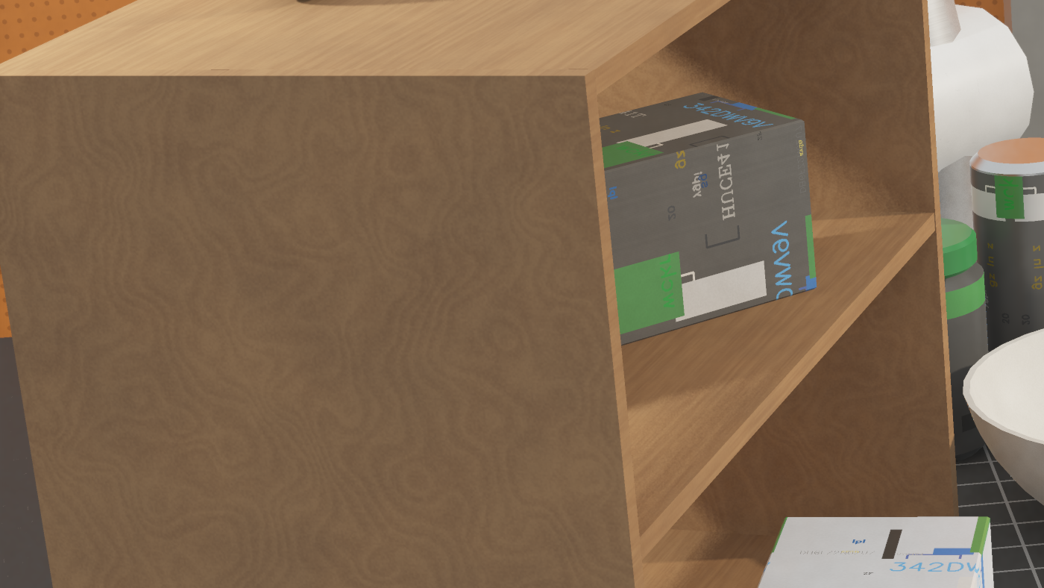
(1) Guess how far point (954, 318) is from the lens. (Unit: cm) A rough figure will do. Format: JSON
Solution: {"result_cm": 136}
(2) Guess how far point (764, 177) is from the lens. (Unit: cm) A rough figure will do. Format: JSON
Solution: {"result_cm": 112}
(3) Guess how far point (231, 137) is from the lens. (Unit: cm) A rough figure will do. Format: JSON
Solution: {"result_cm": 93}
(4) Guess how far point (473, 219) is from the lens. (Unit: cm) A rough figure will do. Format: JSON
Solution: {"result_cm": 90}
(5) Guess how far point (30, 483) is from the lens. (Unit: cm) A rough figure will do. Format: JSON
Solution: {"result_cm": 358}
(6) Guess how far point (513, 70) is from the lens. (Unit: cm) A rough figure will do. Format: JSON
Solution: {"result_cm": 89}
